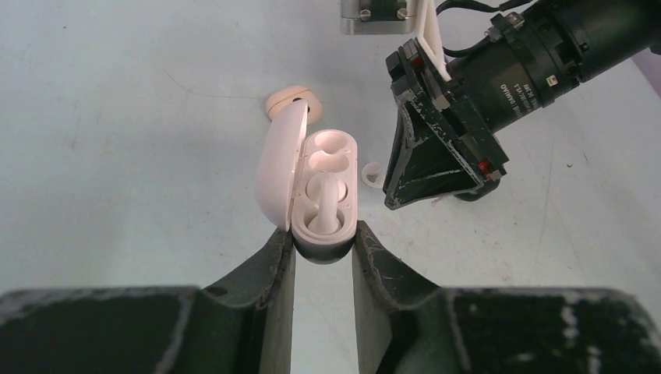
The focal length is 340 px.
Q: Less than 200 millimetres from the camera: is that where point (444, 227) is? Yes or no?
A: No.
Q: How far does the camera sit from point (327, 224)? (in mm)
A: 119 millimetres.
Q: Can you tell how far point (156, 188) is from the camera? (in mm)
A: 267 millimetres.
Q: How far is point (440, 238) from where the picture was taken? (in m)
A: 0.332 metres.
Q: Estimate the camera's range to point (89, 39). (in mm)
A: 311 millimetres.
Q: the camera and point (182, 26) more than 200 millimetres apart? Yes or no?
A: Yes.
